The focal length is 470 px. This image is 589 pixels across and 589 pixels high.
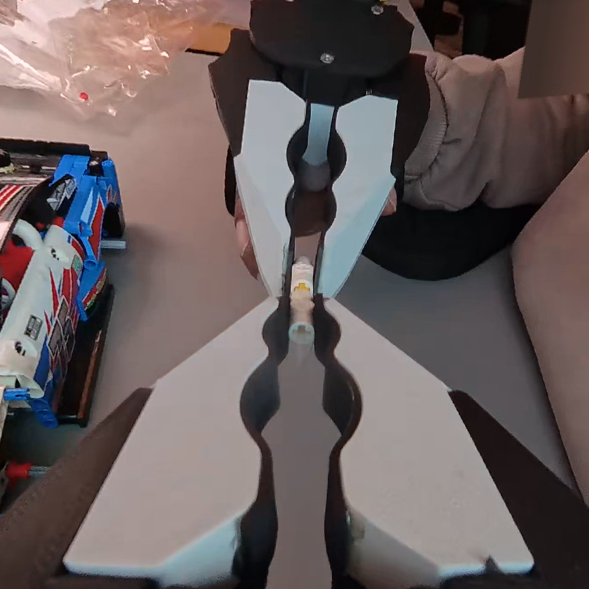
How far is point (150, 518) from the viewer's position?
0.221 ft

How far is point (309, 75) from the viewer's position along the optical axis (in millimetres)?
216

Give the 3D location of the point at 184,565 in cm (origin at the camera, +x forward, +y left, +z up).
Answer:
(6.1, 1.5, -3.7)

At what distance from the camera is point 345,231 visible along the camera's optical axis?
18.1 centimetres

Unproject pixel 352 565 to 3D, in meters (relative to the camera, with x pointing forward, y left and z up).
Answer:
(0.070, -0.009, -0.043)

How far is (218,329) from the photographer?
11.05 inches

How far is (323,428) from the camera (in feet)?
0.774

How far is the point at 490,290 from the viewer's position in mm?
334

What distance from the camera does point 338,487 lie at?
73mm

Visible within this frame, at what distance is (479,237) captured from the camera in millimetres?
351

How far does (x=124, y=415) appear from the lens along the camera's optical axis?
88mm
